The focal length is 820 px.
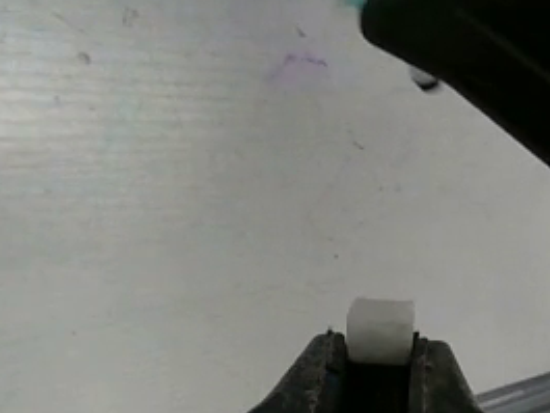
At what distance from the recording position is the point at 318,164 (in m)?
0.343

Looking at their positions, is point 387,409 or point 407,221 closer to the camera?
point 387,409

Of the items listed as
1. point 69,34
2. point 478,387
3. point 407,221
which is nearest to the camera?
point 69,34

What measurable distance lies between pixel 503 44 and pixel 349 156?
15.8 cm

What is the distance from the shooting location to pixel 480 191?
39.9cm

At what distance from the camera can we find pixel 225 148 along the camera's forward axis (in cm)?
31.8

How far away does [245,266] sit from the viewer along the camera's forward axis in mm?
342

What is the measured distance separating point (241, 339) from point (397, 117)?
0.384 feet

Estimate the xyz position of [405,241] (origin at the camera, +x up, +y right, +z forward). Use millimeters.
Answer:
(-17, 63, 385)

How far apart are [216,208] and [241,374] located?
8.2cm

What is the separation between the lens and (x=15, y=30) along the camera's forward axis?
10.49 inches

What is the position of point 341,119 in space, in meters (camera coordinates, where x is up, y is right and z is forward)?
(0.036, 0.028, 0.340)

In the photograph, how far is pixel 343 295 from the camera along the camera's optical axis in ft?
1.236

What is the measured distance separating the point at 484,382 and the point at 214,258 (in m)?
0.210

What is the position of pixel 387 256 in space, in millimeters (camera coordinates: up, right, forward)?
(-24, 53, 382)

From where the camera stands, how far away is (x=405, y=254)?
38.8cm

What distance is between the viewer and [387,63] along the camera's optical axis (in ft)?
1.118

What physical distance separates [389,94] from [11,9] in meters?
0.152

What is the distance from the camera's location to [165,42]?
29.1 cm

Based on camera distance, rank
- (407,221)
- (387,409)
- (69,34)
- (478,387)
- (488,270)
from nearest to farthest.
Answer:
(387,409)
(69,34)
(407,221)
(488,270)
(478,387)

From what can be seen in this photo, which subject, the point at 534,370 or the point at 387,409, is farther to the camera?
the point at 534,370

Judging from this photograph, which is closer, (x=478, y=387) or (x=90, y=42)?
(x=90, y=42)

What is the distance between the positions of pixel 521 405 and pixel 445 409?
0.425 metres
